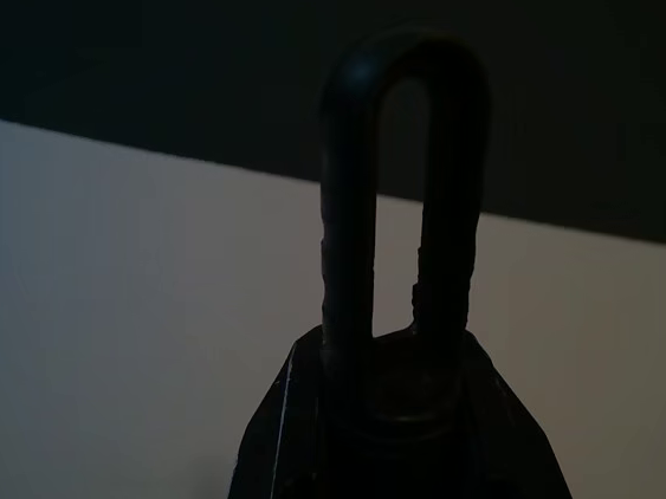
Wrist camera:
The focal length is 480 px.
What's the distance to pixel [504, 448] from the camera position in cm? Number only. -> 6.4
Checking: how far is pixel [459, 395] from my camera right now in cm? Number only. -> 7.2
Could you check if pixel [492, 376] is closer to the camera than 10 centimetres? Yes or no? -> yes
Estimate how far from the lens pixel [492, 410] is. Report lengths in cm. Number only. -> 6.9
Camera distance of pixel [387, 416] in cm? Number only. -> 6.8
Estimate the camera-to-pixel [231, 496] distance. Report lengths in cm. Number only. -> 6.2
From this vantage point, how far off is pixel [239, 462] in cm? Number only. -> 6.5
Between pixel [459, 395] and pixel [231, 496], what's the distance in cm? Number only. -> 3.5
